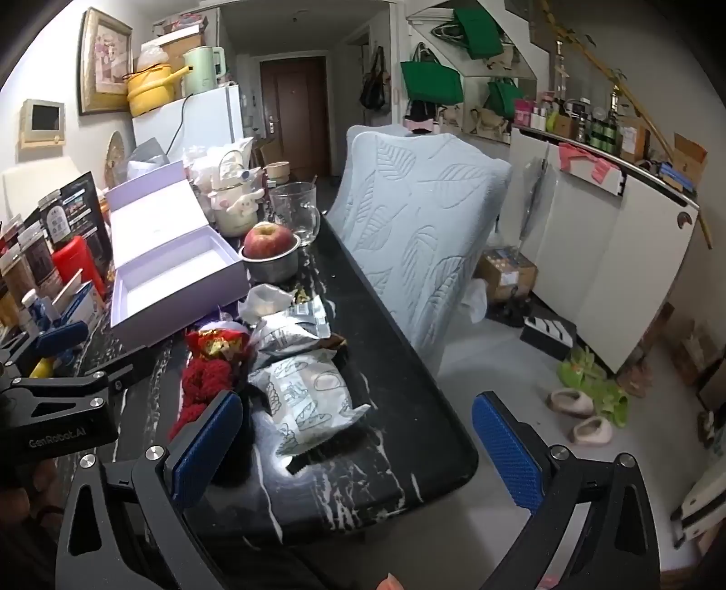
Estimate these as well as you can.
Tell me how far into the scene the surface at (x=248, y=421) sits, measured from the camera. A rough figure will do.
24 centimetres
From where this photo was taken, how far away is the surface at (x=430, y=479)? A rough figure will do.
20 centimetres
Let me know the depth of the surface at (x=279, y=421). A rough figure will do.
21 centimetres
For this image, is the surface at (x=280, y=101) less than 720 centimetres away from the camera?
yep
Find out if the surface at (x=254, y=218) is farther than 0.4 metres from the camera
yep
